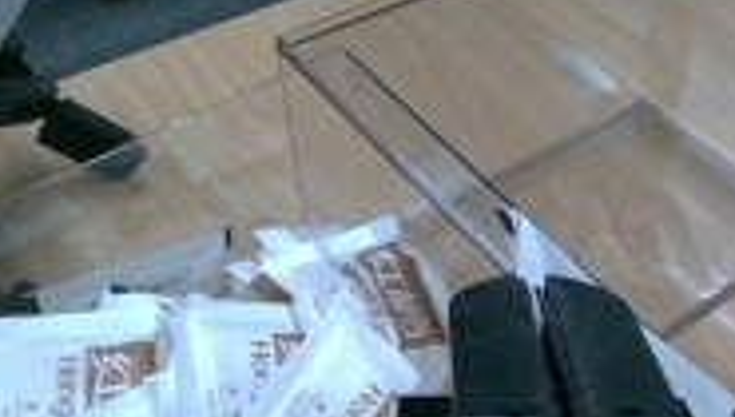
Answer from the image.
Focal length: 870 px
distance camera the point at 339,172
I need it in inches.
about 11.3 inches
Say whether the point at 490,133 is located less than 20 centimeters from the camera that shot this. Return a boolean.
false
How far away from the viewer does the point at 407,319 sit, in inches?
about 10.7 inches
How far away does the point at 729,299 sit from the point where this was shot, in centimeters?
about 20.3 centimeters
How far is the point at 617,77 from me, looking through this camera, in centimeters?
about 40.7 centimeters
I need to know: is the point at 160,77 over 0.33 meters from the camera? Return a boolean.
true
